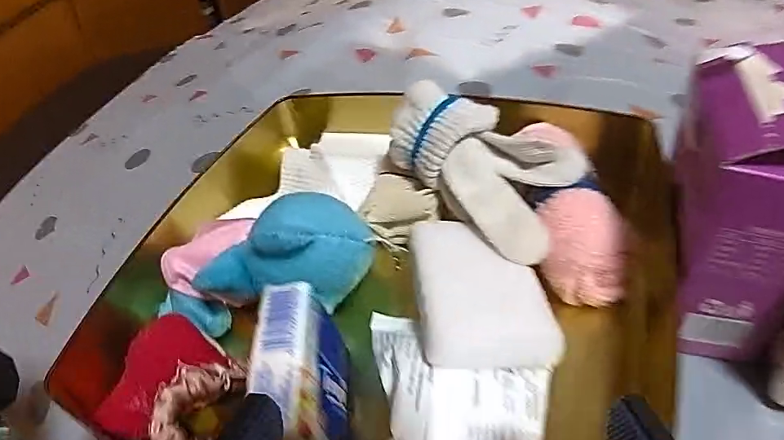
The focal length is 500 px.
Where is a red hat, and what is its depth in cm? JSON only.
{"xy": [153, 368], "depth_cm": 20.8}
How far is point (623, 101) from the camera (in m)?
0.41
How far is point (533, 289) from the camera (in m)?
0.23
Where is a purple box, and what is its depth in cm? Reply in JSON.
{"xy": [757, 213], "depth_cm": 16.5}
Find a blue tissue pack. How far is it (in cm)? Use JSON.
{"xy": [304, 368], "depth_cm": 18.5}
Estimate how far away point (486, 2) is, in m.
0.55
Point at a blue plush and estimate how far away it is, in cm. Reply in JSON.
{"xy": [292, 254], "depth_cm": 21.9}
